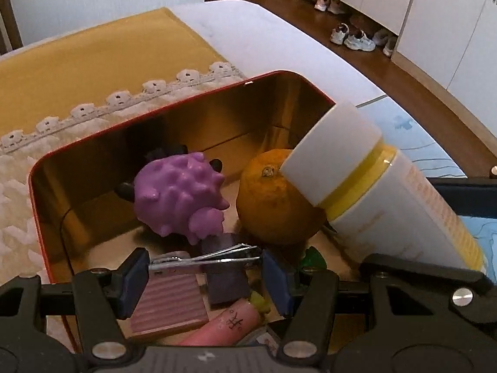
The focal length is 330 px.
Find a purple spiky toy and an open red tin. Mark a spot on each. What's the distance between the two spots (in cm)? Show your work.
Purple spiky toy: pixel (179, 196), depth ≈ 16.2 cm
Open red tin: pixel (52, 156), depth ≈ 16.2 cm
Offset across the image ≈ 7.3 cm
Depth offset = 16.2 − 16.2 = 0.0 cm
Straight-line distance = √(offset across the image² + depth offset²) = √(7.3² + 0.0²) = 7.3 cm
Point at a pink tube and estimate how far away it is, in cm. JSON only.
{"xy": [225, 326], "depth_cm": 14.5}
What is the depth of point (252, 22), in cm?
38.4
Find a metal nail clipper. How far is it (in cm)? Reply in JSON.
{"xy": [204, 257], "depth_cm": 16.5}
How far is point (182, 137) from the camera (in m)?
0.20
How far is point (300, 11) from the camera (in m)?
2.07
